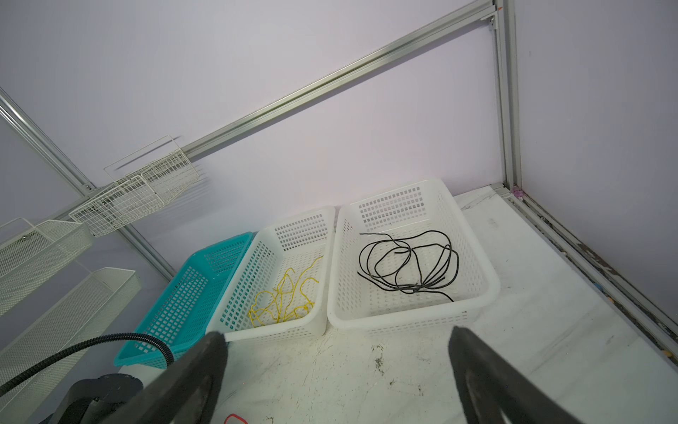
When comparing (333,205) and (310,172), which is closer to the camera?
(310,172)

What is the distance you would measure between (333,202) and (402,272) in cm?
29.1

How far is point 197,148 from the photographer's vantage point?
64.8 centimetres

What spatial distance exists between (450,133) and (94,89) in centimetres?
91.3

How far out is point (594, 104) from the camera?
35.8 centimetres

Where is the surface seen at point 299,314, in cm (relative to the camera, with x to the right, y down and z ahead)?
(-8.3, 23.8, 55.5)

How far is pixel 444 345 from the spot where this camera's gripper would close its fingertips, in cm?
38.4

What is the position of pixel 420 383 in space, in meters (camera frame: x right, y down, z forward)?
(0.131, 0.255, 0.364)

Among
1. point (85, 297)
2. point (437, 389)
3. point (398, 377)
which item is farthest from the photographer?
point (85, 297)

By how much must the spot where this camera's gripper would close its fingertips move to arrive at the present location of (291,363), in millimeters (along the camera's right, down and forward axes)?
(-86, 245, 381)

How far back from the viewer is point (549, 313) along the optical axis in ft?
1.200

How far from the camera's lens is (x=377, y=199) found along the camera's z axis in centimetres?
63.6

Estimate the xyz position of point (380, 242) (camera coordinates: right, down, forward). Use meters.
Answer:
(0.119, 0.092, 0.619)

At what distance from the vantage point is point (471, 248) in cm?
38.9

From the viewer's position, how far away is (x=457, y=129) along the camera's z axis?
1.965 feet

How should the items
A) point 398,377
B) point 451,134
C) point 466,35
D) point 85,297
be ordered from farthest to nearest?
point 85,297
point 451,134
point 466,35
point 398,377

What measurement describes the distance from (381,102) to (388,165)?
156mm

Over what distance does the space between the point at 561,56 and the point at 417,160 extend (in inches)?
12.39

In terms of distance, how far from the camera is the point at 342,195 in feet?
2.328

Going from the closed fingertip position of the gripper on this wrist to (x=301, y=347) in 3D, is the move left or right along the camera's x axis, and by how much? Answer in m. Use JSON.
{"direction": "left", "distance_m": 0.068}

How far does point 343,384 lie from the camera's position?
407 mm

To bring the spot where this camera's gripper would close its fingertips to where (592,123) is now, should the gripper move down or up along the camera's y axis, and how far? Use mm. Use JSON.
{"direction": "up", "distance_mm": 168}

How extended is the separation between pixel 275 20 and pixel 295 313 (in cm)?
61.0

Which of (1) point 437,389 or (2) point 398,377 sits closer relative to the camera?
(1) point 437,389

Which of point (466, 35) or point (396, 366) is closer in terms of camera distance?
point (396, 366)

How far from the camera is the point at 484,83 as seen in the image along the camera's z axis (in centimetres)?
54.7

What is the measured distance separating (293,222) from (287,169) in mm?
151
